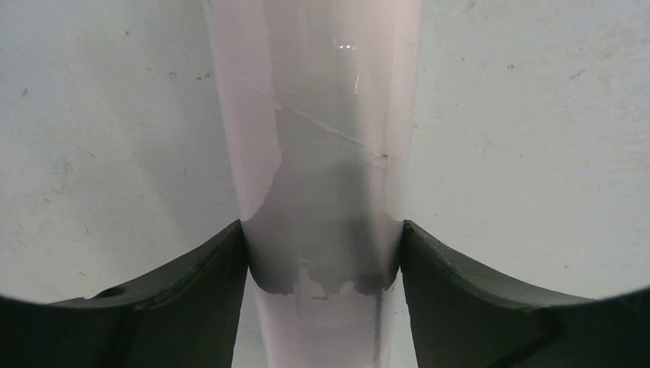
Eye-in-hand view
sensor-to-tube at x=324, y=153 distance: 109 mm
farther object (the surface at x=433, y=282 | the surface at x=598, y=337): The surface at x=433, y=282
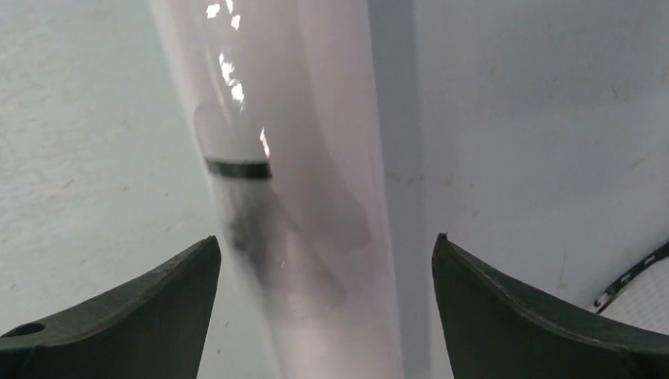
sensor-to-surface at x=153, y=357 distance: 91 mm
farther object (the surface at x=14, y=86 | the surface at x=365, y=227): The surface at x=365, y=227
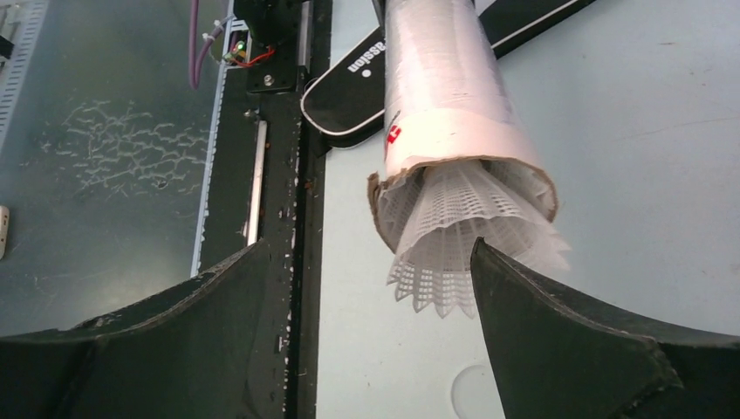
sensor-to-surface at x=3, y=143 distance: 556 mm
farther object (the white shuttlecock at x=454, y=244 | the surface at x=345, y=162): The surface at x=345, y=162
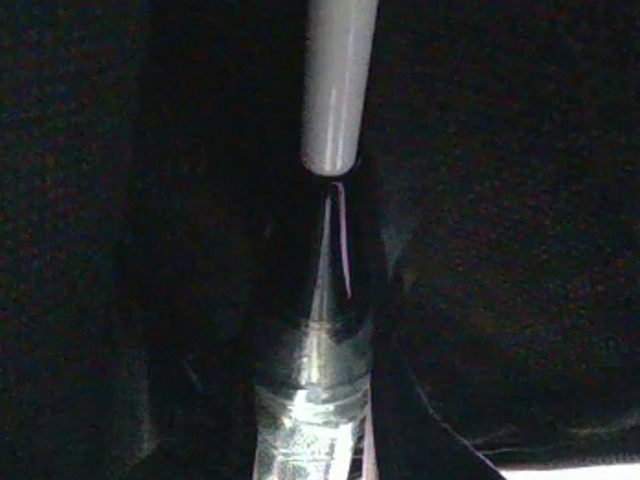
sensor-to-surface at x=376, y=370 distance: 105 mm
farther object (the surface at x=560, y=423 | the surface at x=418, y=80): The surface at x=560, y=423
